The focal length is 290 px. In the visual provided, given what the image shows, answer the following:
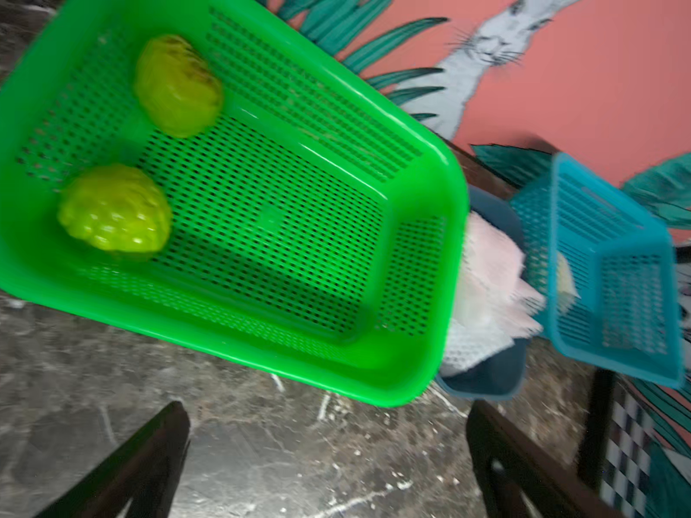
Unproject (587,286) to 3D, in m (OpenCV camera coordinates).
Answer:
(0.470, 0.049, 0.607)

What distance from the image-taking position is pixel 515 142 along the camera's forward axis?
0.49 m

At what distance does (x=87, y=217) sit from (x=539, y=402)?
0.64 meters

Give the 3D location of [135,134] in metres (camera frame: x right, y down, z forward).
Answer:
(-0.203, -0.113, 0.263)

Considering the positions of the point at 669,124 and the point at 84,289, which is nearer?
the point at 84,289

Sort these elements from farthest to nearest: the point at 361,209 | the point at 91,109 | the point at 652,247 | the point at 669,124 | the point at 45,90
the point at 652,247
the point at 669,124
the point at 361,209
the point at 91,109
the point at 45,90

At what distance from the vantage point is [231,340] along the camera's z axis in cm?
20.7

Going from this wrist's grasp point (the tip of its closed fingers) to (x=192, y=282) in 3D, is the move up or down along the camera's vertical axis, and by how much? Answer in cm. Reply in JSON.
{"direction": "up", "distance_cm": 2.7}

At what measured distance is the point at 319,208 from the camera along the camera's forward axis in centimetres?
35.1

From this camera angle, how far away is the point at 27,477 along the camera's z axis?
0.695ft

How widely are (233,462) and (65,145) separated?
11.61 inches

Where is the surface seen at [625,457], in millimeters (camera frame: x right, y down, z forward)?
(478, 319, 546)

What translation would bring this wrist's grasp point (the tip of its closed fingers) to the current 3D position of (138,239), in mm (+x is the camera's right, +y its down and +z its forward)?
(-152, -62, 115)

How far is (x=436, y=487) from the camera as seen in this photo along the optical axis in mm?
390

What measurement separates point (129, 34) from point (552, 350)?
0.70m

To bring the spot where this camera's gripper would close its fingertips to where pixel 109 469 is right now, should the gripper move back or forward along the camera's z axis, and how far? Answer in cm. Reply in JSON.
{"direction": "back", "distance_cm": 3.1}

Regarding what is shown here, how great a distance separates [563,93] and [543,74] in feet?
0.15

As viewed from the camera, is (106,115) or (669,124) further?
(669,124)

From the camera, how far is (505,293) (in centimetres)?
32.8

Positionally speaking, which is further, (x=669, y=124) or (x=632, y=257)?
(x=632, y=257)

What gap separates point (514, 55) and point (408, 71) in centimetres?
12.5

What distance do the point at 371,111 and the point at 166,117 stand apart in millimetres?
192

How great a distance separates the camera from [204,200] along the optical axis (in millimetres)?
289

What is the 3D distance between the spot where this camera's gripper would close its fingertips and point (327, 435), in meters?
0.27

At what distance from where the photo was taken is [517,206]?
0.48m

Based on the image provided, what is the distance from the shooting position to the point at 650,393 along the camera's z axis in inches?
25.94

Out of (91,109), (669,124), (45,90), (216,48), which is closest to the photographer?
(45,90)
